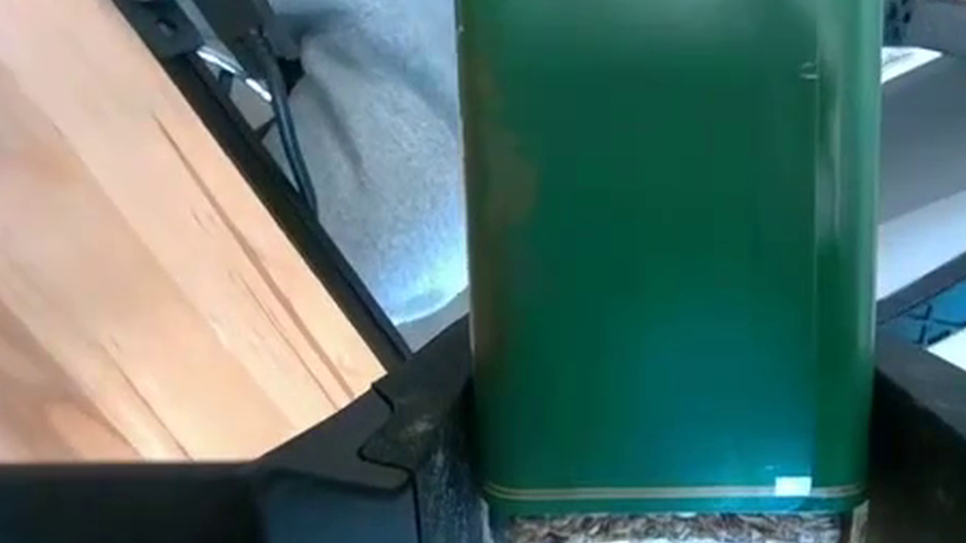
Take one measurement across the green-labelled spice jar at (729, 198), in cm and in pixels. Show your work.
Actual span ≈ 4.1 cm
Edges: (469, 198), (879, 198)
Span in pixels = 879 − 469 = 410 px
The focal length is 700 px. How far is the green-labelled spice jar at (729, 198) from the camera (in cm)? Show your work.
Depth = focal length × actual span / span in pixels = 700 × 4.1 / 410 = 7.0 cm
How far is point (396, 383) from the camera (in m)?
0.073
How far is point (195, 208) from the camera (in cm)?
24.8
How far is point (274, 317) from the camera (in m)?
0.261
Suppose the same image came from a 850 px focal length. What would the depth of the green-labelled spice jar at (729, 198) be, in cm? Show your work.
Depth = focal length × actual span / span in pixels = 850 × 4.1 / 410 = 8.5 cm
